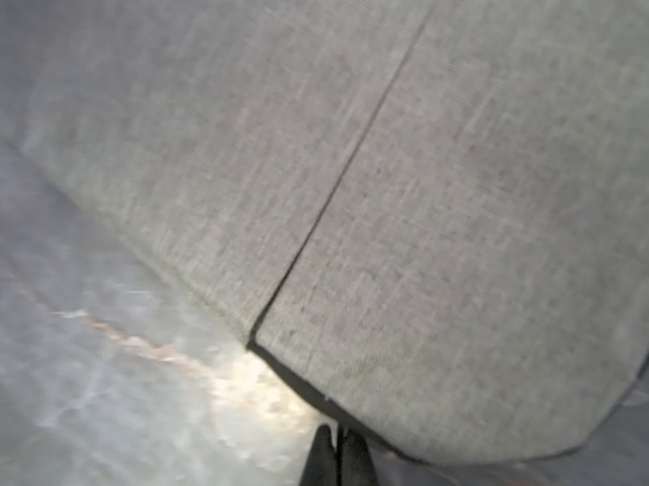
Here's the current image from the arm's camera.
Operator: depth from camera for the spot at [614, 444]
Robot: roughly 86 mm
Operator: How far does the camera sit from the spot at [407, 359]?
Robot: roughly 94 mm
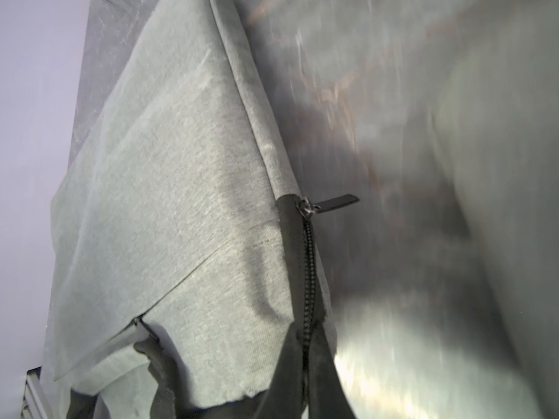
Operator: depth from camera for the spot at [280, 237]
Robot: roughly 118 mm
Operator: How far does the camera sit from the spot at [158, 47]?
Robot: roughly 181 mm
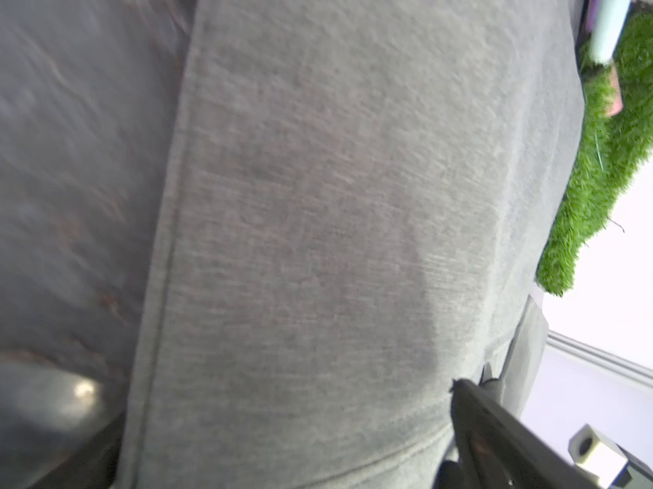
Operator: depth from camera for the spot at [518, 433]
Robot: roughly 74 mm
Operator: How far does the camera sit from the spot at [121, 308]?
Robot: roughly 76 mm
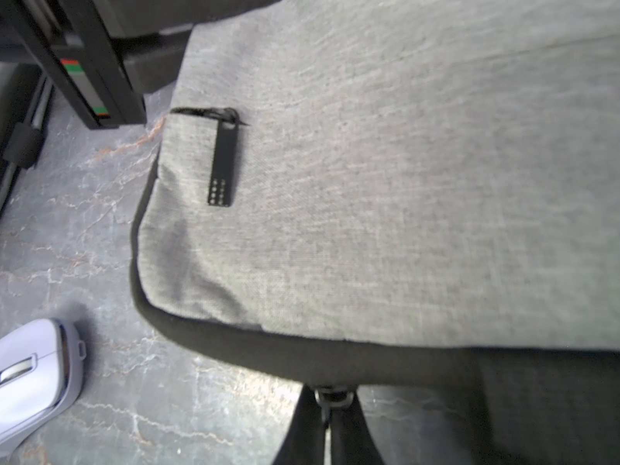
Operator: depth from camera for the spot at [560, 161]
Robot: roughly 58 mm
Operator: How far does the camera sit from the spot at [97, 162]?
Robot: roughly 234 mm
